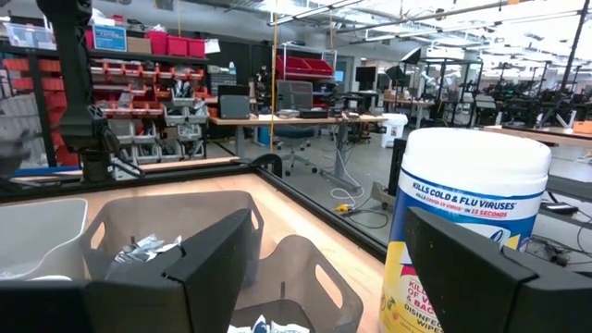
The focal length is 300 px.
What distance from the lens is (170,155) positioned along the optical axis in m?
2.176

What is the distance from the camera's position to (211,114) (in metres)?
2.328

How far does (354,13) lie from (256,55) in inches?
74.85

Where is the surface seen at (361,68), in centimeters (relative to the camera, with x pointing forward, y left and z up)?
(464.8, -100.0, 154.6)

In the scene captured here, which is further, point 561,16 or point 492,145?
point 561,16

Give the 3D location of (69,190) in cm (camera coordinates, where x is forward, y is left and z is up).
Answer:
(60.5, 46.6, -4.5)

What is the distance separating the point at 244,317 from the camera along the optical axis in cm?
33.3

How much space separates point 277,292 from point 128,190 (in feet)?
1.509

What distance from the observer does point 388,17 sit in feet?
15.744

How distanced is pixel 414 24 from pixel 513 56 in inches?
65.67

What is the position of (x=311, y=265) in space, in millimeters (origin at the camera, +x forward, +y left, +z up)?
(360, -17, -119)

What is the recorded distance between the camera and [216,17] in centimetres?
448.7

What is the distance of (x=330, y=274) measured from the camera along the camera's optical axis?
351 millimetres

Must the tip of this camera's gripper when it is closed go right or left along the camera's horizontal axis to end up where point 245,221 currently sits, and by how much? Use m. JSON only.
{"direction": "left", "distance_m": 0.027}

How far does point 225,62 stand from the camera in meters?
4.136

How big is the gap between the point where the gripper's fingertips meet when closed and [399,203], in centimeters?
17.2

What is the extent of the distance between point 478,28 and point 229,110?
4.707m

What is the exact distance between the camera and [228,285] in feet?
0.270

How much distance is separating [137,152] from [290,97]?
4.651ft

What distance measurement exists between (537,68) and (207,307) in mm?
6121

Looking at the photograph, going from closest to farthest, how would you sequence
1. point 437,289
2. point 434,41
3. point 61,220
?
point 437,289
point 61,220
point 434,41

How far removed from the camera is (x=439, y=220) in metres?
0.092

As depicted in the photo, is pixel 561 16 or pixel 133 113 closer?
pixel 133 113

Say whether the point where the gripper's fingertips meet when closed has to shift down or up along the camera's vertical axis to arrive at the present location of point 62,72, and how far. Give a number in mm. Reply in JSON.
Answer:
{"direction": "up", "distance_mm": 200}

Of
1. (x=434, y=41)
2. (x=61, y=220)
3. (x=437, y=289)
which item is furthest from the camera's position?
(x=434, y=41)

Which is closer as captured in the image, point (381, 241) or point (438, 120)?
point (381, 241)

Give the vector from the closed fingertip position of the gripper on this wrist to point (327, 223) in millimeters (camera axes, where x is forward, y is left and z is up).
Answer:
(432, -45, -82)
